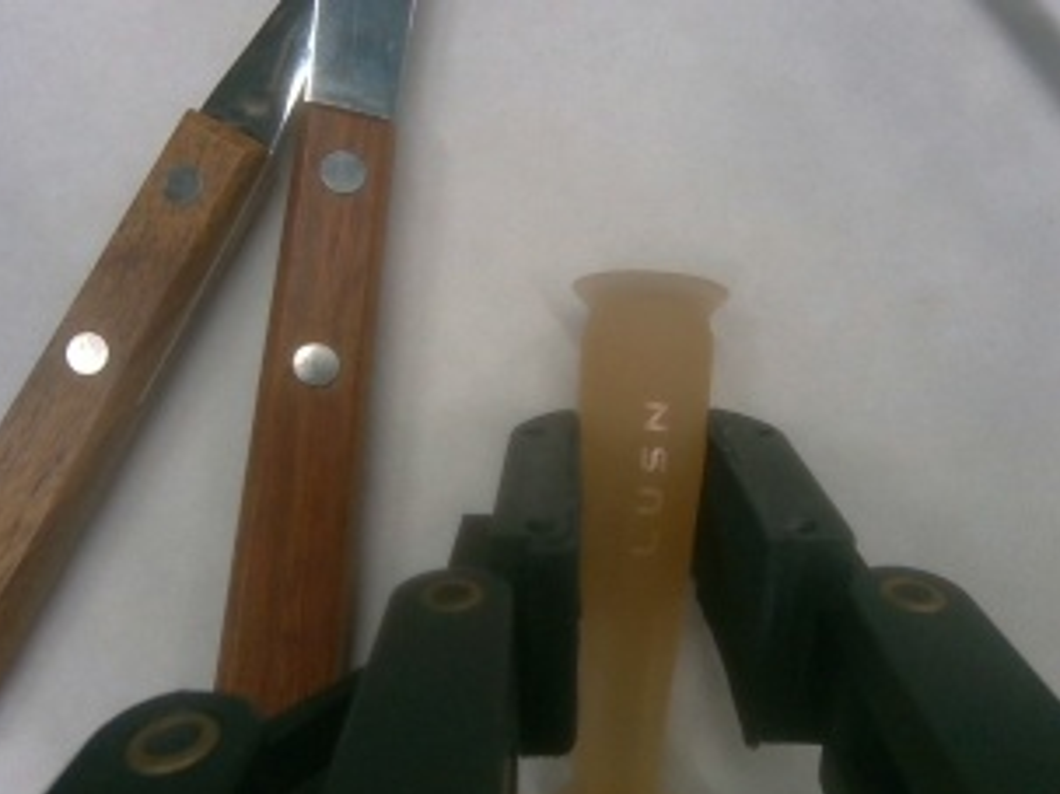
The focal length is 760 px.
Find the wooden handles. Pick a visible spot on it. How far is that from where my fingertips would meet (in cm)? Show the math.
Where the fingertips would meet: at (632, 464), depth ≈ 11.2 cm
Wooden handles: at (299, 390), depth ≈ 10.2 cm
Ahead = object depth - fingertip depth = 10.2 - 11.2 = -1.0 cm
Right of the fingertips ≈ -4.6 cm
Down from the fingertips ≈ -1.1 cm
Total distance = √(ahead² + right² + down²) = √((-1.0)² + (-4.6)² + (-1.1)²) = 4.8 cm
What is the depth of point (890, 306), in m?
0.11
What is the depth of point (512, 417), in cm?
11.3
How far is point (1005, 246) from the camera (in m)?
0.11
